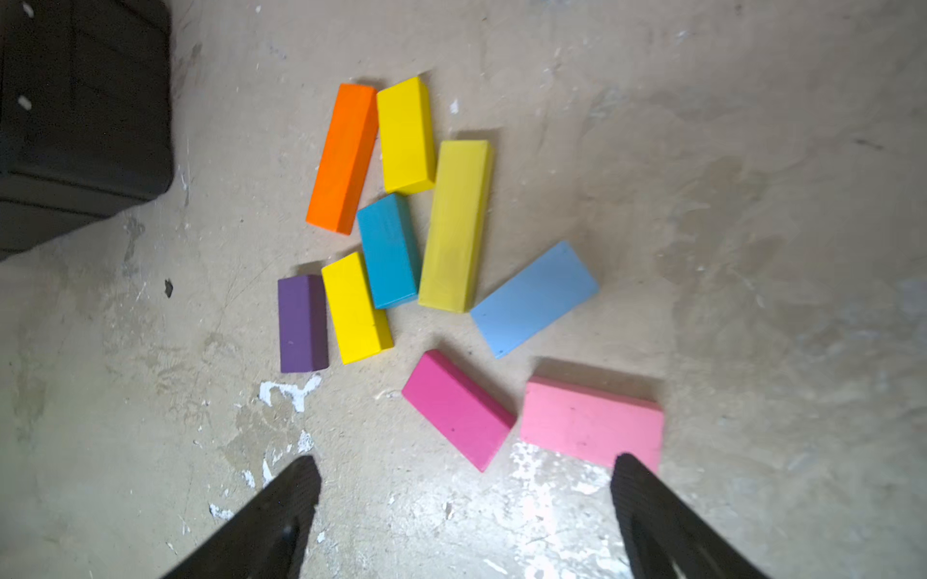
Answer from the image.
The orange block located at (339,177) - right of the hand or not? Return a boolean. Answer: False
to point at the light blue block located at (555,284) how must the gripper move in left right and up down Answer: Right 1.8 in, up 0.7 in
How much do the fingers need to go left or right to get in line with the pink block located at (468,417)? Answer: Right 0.1 in
Does pointing the jaws straight at the long yellow block located at (465,161) require an upward or a downward shift in the gripper camera image? Answer: Up
Would the hand remain short of the light blue block located at (555,284) following a 4 in forward move along its axis? Return a boolean. Answer: False
Would the hand remain short of the pink block located at (468,417) following a 1 in forward move along its axis? Return a boolean. Answer: True
Distance from the jaw tips to the long yellow block located at (465,161) along the approach axis? Answer: 5.1 in
